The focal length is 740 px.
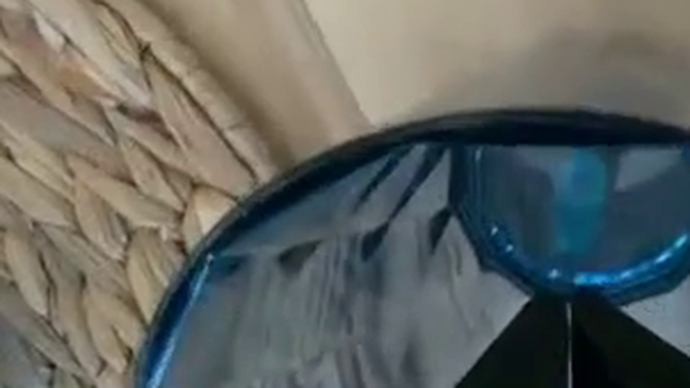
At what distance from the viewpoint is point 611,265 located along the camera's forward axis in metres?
0.170

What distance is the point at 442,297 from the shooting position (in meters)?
0.189

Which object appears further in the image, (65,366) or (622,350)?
(65,366)

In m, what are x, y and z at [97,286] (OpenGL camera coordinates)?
(-0.064, -0.025, -0.214)

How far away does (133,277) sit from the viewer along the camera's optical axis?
0.209 metres

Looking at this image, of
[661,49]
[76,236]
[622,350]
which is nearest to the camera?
[622,350]

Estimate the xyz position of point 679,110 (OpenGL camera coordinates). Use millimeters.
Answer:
(75, 19, -155)

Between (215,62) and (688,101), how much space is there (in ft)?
0.371

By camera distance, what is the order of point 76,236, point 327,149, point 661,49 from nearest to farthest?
1. point 661,49
2. point 327,149
3. point 76,236

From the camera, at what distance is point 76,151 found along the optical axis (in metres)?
0.201

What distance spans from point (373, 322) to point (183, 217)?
0.180 ft

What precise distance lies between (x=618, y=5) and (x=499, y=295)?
0.249 feet

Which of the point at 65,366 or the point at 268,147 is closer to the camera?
the point at 268,147

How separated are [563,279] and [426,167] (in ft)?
0.143

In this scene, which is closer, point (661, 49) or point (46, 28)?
point (661, 49)

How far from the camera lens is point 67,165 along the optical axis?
0.668 ft

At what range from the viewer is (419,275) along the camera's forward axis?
0.189 meters

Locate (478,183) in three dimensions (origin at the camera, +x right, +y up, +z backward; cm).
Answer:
(3.2, 0.2, -17.4)

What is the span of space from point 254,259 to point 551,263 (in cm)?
7.4

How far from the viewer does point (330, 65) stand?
0.592ft

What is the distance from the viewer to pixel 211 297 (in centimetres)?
19.4

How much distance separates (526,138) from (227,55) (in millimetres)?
76

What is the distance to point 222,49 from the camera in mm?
189
